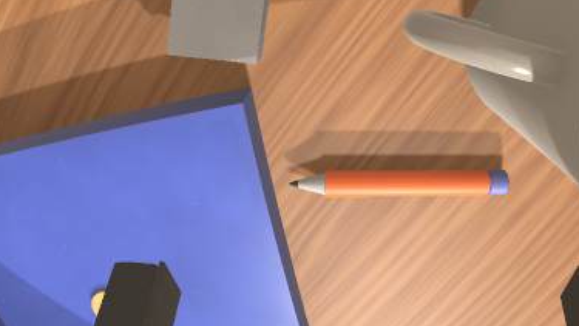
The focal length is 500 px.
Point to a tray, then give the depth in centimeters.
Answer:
(132, 207), 22.7 centimeters

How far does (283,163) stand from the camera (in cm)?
21.9

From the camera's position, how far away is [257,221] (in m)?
0.23

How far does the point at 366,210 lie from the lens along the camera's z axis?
8.90 inches

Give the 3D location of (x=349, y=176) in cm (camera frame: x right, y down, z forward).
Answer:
(2.5, 0.6, 21.0)

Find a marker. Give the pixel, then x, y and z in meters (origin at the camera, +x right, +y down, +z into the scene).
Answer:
(406, 183), at (0.050, 0.009, 0.208)

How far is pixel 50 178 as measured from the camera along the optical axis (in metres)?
0.22

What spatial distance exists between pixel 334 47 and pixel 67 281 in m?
0.18

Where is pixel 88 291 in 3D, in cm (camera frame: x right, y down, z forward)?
(-10.9, 6.7, 24.8)

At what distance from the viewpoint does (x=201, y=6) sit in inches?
6.89

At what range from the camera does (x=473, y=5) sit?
18.9cm

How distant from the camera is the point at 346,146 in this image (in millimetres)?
215

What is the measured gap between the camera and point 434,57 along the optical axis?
0.20 metres
